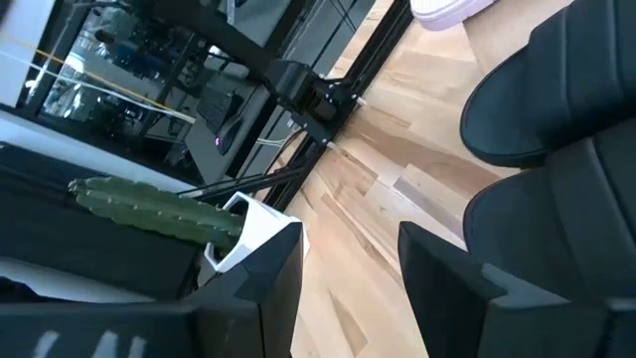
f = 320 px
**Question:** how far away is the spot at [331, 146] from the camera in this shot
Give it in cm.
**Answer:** roughly 67.4 cm

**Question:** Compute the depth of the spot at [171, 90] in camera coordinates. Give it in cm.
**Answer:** roughly 326.9 cm

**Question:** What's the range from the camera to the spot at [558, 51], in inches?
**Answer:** roughly 7.1 in

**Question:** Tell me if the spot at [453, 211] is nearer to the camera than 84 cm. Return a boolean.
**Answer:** true

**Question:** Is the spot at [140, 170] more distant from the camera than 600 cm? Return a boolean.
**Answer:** false

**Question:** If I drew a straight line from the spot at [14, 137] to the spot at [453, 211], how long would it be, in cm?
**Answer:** roughly 380.3 cm

